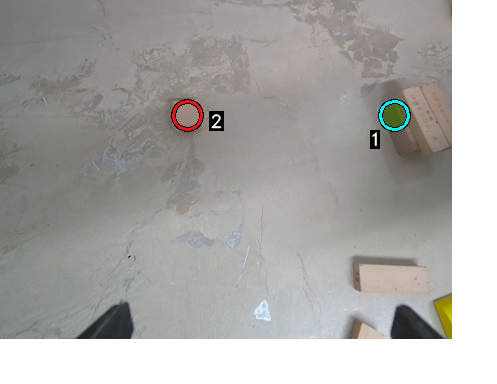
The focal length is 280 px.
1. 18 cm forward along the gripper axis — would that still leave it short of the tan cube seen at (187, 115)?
Yes.
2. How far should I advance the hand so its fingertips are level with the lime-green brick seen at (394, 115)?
25.2 cm.
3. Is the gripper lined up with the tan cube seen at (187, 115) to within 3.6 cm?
No.
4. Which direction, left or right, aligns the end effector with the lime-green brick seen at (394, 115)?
Right.
